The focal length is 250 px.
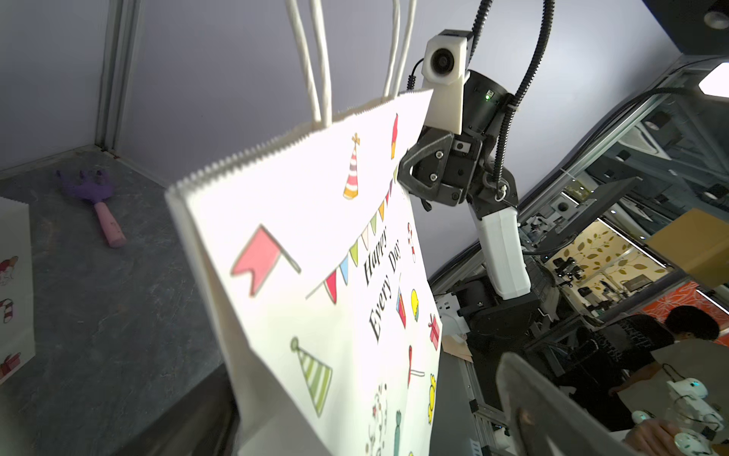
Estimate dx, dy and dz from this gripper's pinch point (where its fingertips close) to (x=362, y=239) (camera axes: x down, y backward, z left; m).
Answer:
(-0.043, -0.032, 0.003)

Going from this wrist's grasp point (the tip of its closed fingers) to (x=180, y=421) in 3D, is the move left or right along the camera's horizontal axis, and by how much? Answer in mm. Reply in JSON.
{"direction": "left", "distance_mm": 49}

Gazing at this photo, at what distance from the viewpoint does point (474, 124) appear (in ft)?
0.932

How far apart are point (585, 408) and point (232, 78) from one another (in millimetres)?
3020

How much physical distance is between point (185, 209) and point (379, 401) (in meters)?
0.137

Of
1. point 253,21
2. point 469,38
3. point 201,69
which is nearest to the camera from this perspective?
point 469,38

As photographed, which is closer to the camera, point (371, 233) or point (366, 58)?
point (371, 233)

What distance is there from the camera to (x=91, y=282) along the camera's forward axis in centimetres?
44.6

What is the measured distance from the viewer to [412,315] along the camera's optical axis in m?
0.208

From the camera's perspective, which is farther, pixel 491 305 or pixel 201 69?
pixel 201 69

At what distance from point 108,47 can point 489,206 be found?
81.7 cm

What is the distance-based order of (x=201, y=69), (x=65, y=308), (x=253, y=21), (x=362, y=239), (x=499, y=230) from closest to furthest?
(x=362, y=239) < (x=499, y=230) < (x=65, y=308) < (x=253, y=21) < (x=201, y=69)

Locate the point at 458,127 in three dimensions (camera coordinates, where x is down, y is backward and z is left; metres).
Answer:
(-0.085, -0.240, -0.085)

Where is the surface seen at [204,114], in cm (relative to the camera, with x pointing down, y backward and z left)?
(-25.1, -61.9, 39.5)

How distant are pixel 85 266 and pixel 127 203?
0.174 meters

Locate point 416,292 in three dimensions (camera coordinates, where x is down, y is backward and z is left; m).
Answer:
(0.057, -0.233, -0.045)

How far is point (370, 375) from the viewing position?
0.420 ft

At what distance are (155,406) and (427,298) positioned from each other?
451 millimetres

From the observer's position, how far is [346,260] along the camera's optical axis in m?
0.109

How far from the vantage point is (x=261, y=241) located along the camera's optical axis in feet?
0.200

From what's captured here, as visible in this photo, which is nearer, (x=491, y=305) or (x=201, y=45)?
(x=491, y=305)

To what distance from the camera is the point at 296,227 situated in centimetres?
7.2

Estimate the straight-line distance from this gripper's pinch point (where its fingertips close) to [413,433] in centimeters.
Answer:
14.2

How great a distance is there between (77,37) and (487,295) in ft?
2.959

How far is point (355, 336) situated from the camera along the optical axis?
11.4 centimetres

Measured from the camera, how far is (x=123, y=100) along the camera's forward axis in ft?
2.016

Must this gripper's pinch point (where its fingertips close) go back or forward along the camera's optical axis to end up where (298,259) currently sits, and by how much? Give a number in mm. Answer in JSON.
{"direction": "back", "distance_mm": 21}
